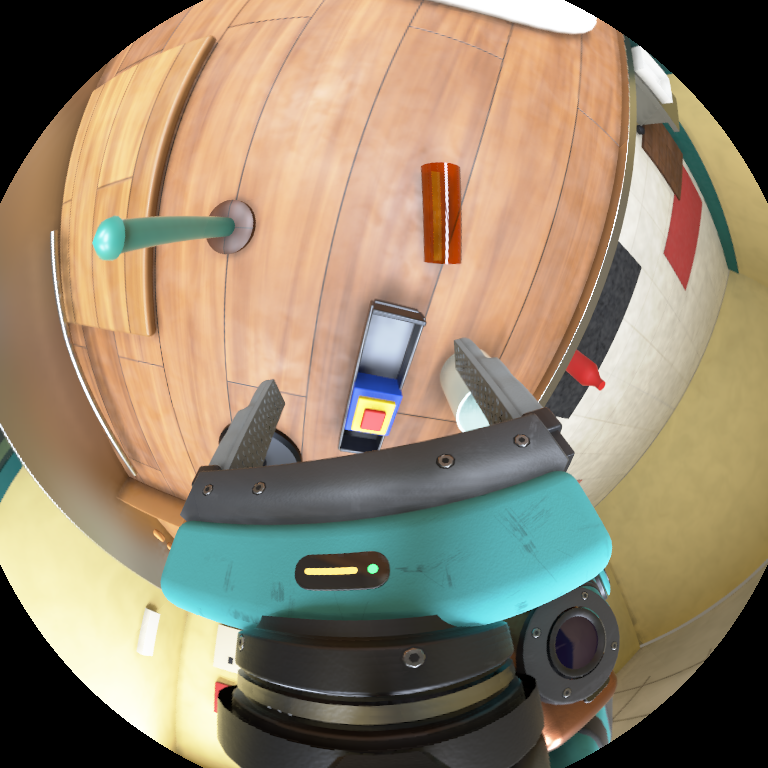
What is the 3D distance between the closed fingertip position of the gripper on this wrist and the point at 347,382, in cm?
20.4

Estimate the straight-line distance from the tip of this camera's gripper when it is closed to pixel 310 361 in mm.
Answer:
200

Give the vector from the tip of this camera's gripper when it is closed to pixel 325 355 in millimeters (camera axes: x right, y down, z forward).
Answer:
(-65, -31, 176)

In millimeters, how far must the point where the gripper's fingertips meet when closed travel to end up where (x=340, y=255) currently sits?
181

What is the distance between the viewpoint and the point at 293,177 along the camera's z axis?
8.10 inches

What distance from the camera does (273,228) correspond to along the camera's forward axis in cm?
23.6

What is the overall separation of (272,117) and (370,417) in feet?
1.28

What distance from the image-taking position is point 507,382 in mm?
99

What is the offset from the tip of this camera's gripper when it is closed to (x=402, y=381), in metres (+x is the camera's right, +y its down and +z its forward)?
(0.035, 0.004, 0.161)

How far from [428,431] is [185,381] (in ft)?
1.36

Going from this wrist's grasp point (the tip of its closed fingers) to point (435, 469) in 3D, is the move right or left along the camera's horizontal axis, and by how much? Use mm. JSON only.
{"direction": "right", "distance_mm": 24}

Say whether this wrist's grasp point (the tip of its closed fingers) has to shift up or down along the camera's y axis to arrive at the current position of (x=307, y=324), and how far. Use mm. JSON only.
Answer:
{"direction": "up", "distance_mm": 68}

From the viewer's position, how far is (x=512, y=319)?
31.6 cm

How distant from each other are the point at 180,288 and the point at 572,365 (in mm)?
1660

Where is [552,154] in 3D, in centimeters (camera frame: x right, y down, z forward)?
(22.3, -30.3, 18.5)

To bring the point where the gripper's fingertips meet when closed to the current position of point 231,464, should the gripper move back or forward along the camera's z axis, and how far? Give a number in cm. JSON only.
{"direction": "back", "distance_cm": 6.2}

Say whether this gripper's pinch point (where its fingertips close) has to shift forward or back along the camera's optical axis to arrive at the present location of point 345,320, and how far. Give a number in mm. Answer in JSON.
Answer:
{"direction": "forward", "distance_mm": 153}

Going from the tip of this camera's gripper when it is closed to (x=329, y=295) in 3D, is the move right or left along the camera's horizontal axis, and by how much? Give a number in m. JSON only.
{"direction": "left", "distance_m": 0.053}

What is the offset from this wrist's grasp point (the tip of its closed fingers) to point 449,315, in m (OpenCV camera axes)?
(0.095, -0.080, 0.158)

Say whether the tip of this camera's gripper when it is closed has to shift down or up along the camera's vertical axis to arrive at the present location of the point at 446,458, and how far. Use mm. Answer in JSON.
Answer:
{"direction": "down", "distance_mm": 25}
